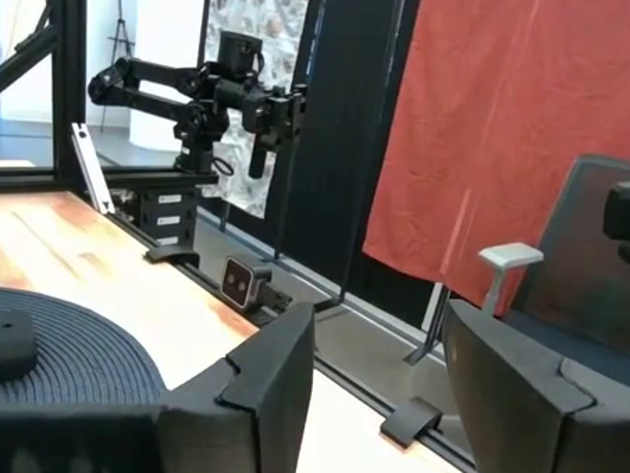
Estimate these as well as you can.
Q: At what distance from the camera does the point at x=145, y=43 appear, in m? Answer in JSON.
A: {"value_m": 3.462}
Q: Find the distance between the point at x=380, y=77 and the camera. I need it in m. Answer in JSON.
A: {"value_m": 1.999}
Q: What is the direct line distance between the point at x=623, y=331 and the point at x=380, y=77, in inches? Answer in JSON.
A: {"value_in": 54.8}
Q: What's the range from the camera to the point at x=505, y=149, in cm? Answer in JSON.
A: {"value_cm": 155.6}
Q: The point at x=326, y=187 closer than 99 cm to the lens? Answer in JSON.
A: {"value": false}
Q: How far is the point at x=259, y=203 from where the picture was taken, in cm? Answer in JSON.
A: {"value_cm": 267.2}
